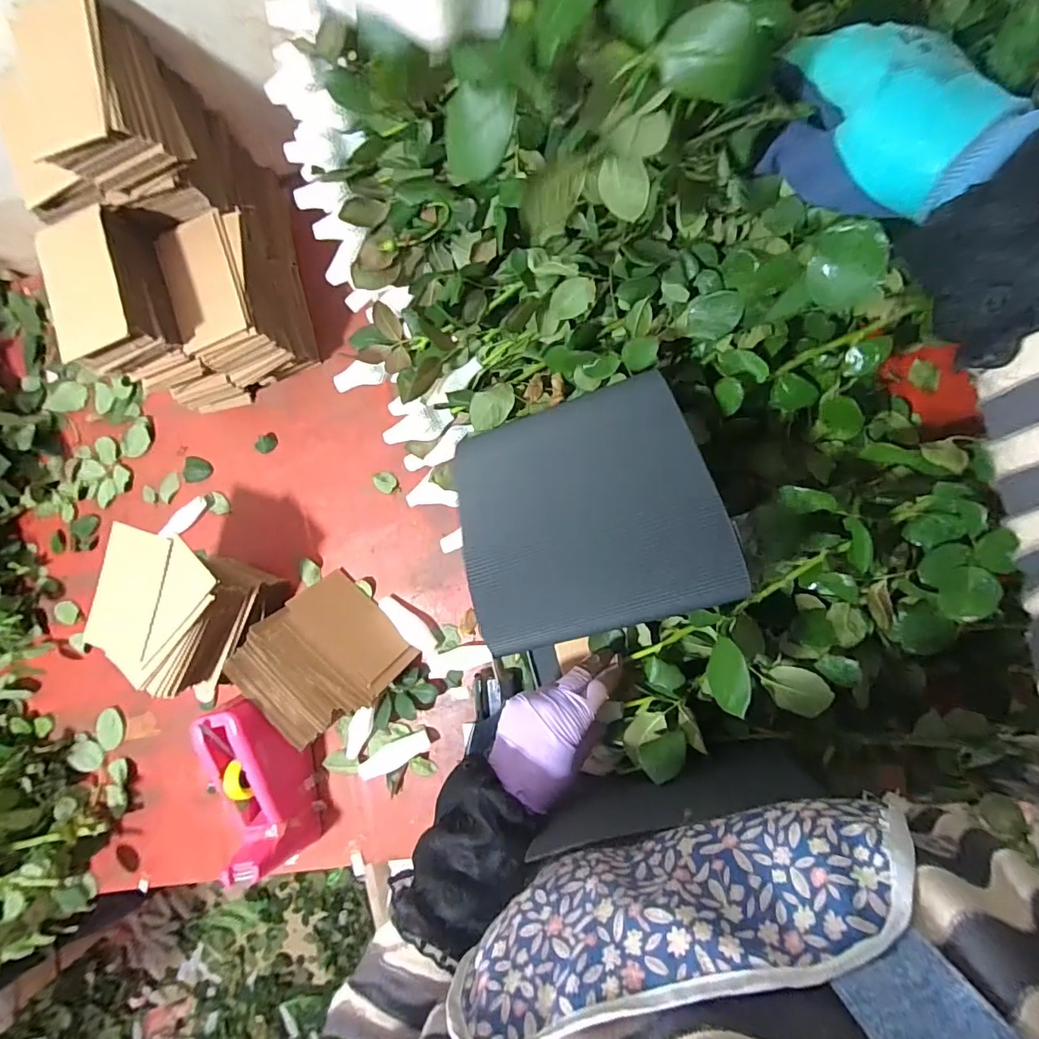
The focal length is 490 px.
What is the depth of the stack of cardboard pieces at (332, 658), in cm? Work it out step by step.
Edges: (260, 711), (376, 602)
Actual span ≈ 19.1 cm
Apparent span = √((376 - 260)² + (711 - 602)²) = 159 px
Depth = focal length × actual span / apparent span = 490 × 19.1 / 159 = 58.9 cm
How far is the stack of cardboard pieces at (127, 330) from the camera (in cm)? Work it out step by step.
Edges: (55, 224), (202, 412)
Actual span ≈ 28.8 cm
Apparent span = √((202 - 55)² + (412 - 224)²) = 239 px
Depth = focal length × actual span / apparent span = 490 × 28.8 / 239 = 59.0 cm
